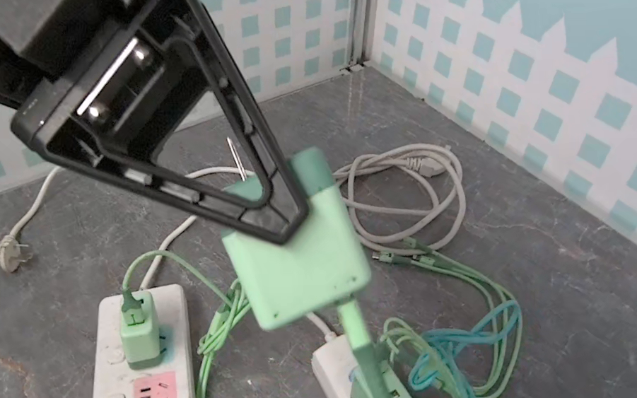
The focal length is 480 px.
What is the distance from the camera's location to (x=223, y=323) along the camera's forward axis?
0.402 m

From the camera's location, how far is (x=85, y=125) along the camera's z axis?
0.422ft

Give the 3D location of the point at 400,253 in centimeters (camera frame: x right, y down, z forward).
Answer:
(8.2, 5.3, 51.9)

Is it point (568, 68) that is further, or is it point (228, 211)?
point (568, 68)

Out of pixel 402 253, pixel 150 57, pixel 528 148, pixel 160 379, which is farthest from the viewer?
pixel 528 148

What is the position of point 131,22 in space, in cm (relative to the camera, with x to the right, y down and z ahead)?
(-5.4, -4.8, 12.9)

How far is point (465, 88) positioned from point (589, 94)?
0.177 meters

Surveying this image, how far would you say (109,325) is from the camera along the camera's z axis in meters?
0.408

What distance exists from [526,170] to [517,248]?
0.133 meters

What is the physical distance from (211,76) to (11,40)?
0.054m

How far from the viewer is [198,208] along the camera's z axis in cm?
14.0

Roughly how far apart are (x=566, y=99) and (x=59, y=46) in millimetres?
610

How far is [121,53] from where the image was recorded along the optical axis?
129mm

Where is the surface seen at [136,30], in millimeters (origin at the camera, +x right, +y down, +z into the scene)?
(-52, -45, 129)

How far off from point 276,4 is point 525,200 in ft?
1.474

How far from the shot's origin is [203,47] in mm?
141

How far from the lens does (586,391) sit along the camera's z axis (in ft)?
1.406

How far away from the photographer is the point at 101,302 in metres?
0.460

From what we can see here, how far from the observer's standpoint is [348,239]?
0.154 meters

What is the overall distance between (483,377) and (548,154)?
0.331 m

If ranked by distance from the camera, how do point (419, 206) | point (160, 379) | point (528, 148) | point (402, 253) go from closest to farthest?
point (160, 379), point (402, 253), point (419, 206), point (528, 148)

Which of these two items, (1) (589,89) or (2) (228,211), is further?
(1) (589,89)

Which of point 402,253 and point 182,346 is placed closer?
point 182,346
